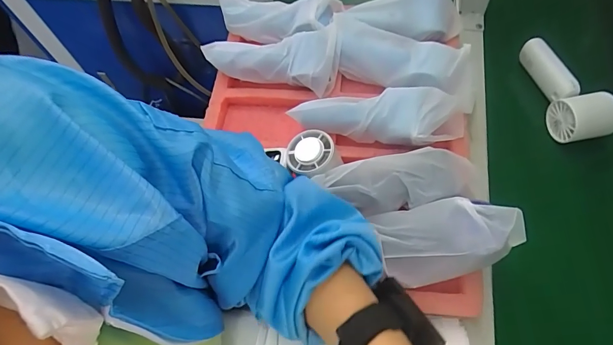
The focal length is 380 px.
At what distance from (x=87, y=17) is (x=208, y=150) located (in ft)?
2.31

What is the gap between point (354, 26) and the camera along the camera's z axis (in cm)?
49.0

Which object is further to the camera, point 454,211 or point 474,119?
point 474,119

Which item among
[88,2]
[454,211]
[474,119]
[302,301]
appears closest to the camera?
[302,301]

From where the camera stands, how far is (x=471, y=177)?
17.06 inches

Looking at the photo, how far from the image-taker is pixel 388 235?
37.9 cm

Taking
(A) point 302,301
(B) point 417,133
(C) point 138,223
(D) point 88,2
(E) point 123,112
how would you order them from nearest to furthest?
(C) point 138,223 < (E) point 123,112 < (A) point 302,301 < (B) point 417,133 < (D) point 88,2

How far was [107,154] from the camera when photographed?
20.2cm

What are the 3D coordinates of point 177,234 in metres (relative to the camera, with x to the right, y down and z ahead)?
(-0.079, 0.038, 0.232)

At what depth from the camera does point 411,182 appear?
390 mm

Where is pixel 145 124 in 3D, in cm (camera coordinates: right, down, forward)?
(-9.7, -2.9, 23.0)

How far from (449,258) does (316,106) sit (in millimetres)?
218

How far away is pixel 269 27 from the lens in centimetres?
54.0

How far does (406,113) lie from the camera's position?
0.42m

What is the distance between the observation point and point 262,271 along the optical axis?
1.096ft

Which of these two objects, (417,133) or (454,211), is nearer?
(454,211)

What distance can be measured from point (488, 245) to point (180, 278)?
0.26 m

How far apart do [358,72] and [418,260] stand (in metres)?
0.26

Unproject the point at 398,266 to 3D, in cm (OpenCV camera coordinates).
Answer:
(9.0, 9.2, 37.2)

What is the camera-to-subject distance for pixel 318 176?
0.38 m

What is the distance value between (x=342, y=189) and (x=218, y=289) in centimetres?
15.3

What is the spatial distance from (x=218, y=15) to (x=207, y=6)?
25mm

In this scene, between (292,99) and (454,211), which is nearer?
(454,211)
